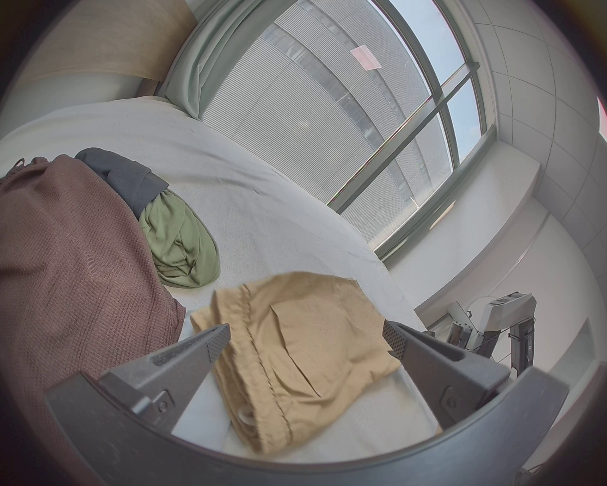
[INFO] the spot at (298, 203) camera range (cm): 78
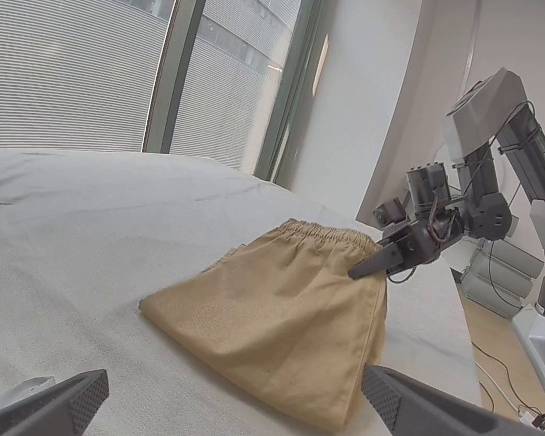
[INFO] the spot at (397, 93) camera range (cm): 187
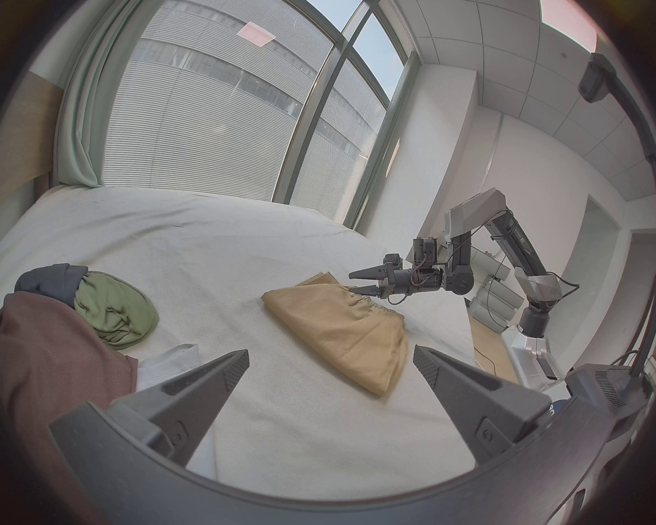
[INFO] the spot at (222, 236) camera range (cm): 49
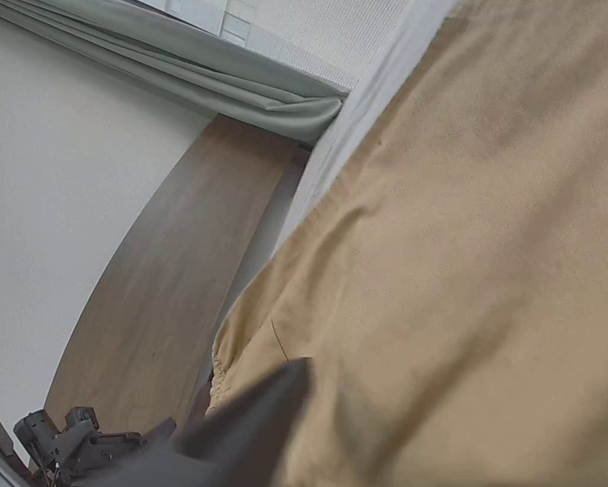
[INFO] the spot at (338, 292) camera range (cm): 17
